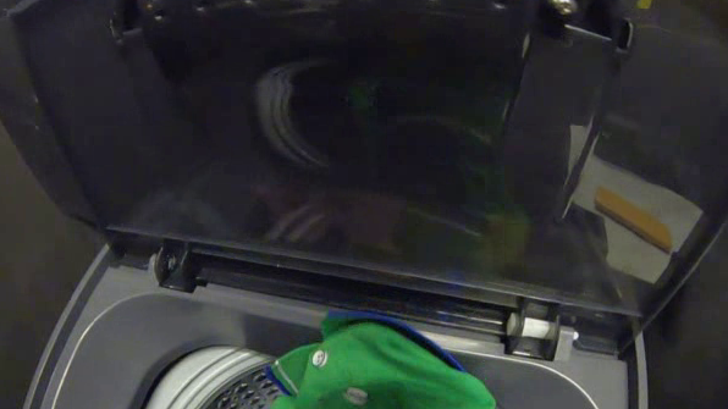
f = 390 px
**Question:** Distance from camera to the spot at pixel column 494, row 326 minus distance to the spot at pixel column 445, row 204: what is it? Answer in centimetres. Reply in plain English.
**Answer:** 4.0 cm.

**Question:** Which sits in front relative to the camera, the spot at pixel column 308, row 286 or the spot at pixel column 291, row 193? Reply in plain English.
**Answer:** Should be the spot at pixel column 291, row 193.

**Question:** dist the spot at pixel column 445, row 204 to the spot at pixel column 308, row 286? Answer in centimetres. Reply in plain English.
**Answer:** I'd say 12.5 cm.

**Question:** For the spot at pixel column 476, row 216 and the spot at pixel column 132, row 347, whose distance to the camera is larger? Reply in plain English.
**Answer:** It's the spot at pixel column 132, row 347.

**Question:** So how far away from us is the spot at pixel column 67, row 278 in this picture? Answer in centimetres. Reply in plain English.
**Answer:** Somewhere near 27.2 cm.

